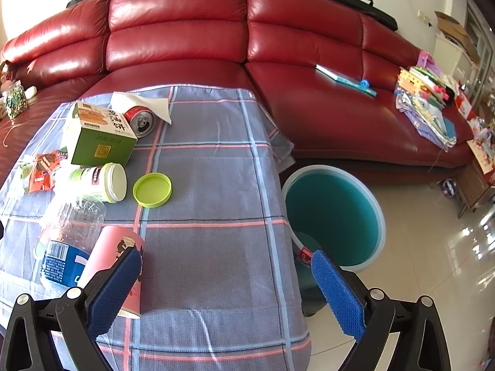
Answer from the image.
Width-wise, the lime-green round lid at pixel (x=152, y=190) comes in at 5.7 centimetres.
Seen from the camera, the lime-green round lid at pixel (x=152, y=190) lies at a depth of 28.8 centimetres.
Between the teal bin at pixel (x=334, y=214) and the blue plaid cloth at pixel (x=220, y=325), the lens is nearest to the blue plaid cloth.
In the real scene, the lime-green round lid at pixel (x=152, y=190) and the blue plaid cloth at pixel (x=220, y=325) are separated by 20.0 centimetres, point to point.
